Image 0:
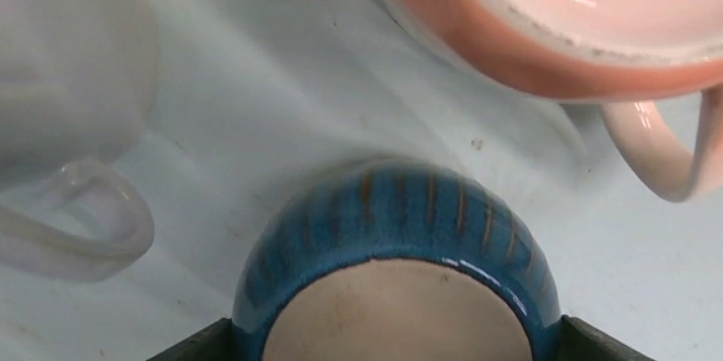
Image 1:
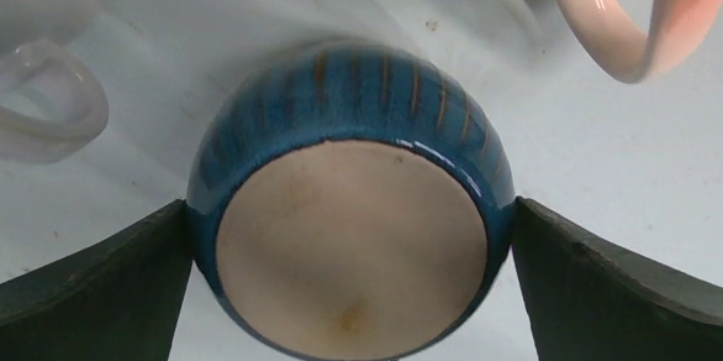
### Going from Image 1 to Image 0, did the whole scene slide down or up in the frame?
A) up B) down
B)

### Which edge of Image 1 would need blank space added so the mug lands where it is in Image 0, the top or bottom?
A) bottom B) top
B)

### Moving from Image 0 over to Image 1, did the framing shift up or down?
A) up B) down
B)

